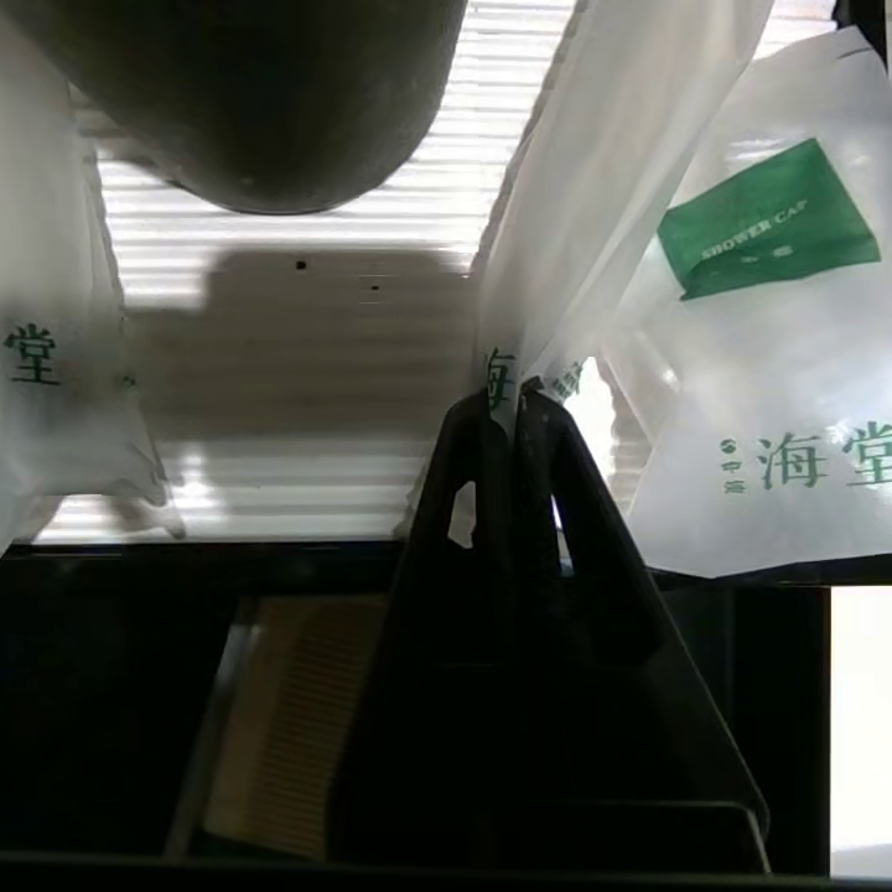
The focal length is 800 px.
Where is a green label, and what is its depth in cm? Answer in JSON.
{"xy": [771, 227], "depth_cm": 13.6}
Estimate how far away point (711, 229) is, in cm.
14.0
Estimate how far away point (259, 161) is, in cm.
11.3
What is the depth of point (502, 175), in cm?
14.6
